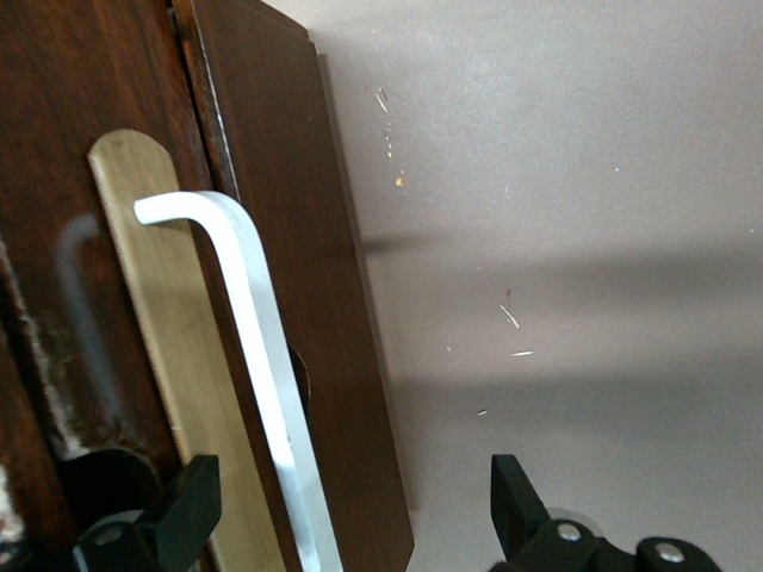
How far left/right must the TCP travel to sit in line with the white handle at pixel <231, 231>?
It's 3.3 centimetres left.
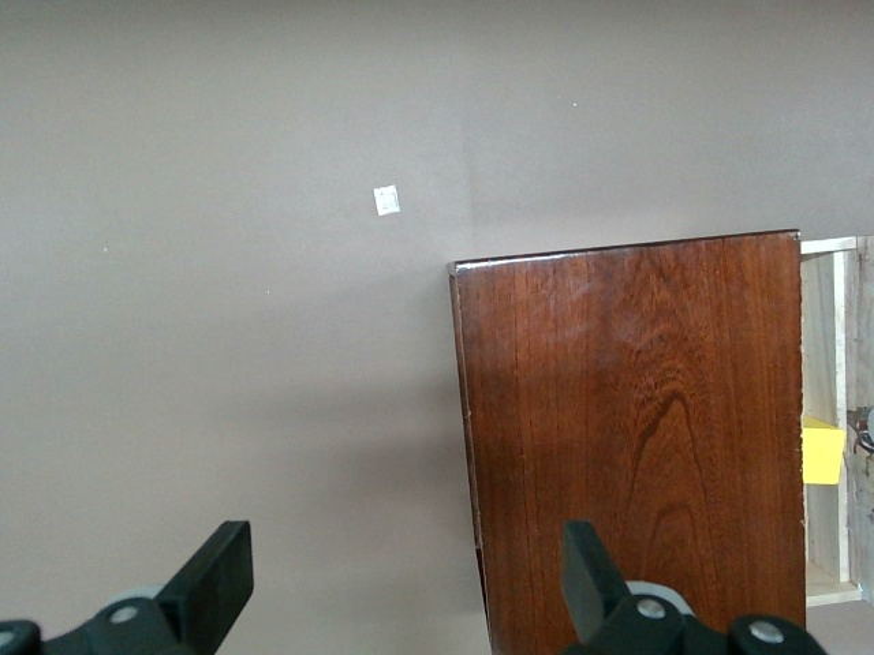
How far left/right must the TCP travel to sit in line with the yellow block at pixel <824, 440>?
It's 33.8 centimetres right.
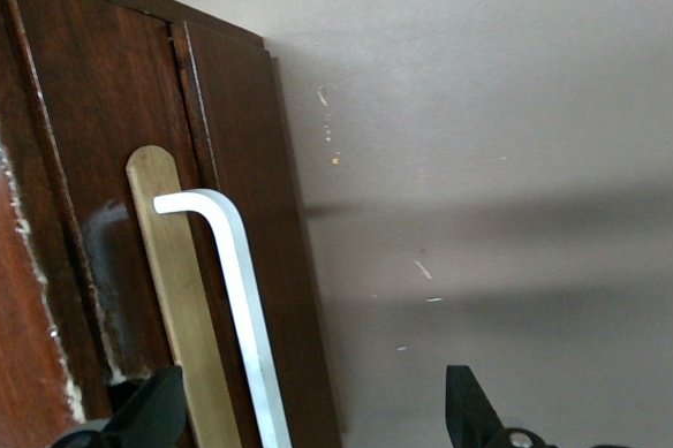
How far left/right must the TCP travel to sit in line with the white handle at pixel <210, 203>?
It's 4.2 centimetres left.
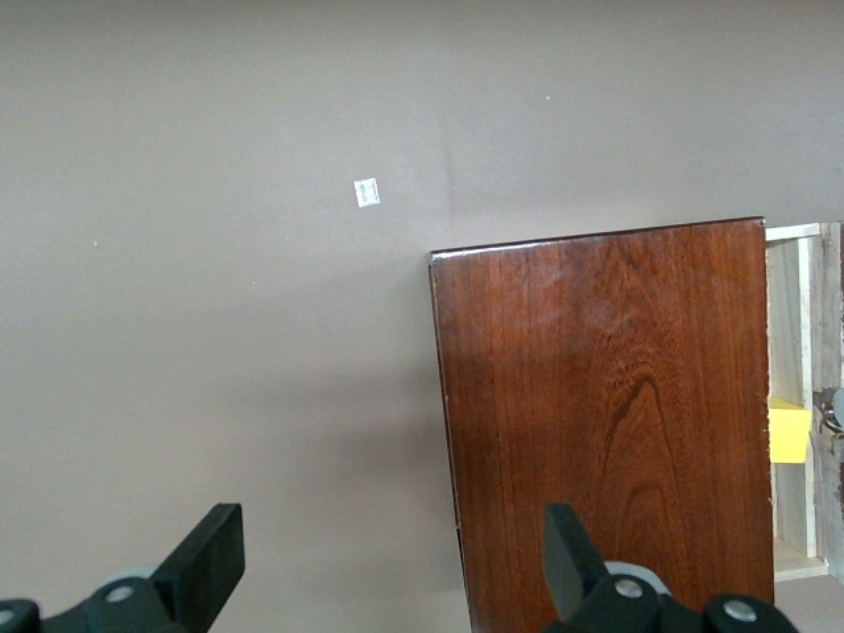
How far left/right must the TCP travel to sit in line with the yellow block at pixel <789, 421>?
It's 33.2 centimetres right.
